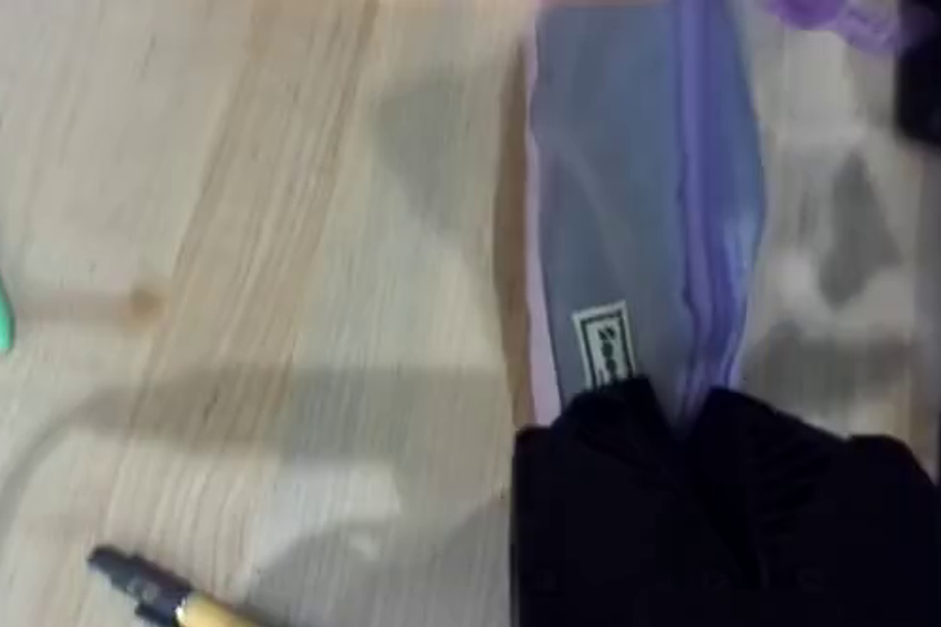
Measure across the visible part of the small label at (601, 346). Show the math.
Actual span ≈ 1.3 cm
Opposite edges: (580, 351), (629, 340)
Apparent span = √((629 − 580)² + (351 − 340)²) = 50 px
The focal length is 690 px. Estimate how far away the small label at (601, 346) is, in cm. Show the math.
Depth = focal length × actual span / apparent span = 690 × 1.3 / 50 = 17.9 cm
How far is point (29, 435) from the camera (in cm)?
22.3
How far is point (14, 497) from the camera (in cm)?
21.9
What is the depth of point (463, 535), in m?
0.25
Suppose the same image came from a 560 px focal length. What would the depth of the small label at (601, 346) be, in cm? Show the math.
Depth = focal length × actual span / apparent span = 560 × 1.3 / 50 = 14.6 cm
